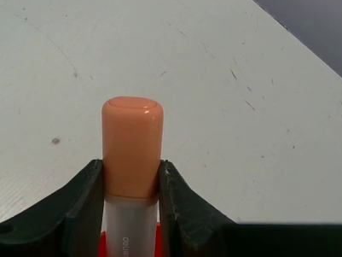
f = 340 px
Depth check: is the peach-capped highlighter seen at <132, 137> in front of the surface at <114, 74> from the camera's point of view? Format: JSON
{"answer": true}
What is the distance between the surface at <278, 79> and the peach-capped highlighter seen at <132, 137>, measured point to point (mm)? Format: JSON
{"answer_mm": 355}
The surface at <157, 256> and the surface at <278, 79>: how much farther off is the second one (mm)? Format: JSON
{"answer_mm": 280}
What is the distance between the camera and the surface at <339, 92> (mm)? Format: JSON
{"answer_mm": 492}
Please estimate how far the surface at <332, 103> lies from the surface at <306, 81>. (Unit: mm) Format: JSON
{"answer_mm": 45}
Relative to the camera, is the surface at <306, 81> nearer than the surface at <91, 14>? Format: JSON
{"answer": false}
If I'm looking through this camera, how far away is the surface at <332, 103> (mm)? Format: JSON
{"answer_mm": 472}
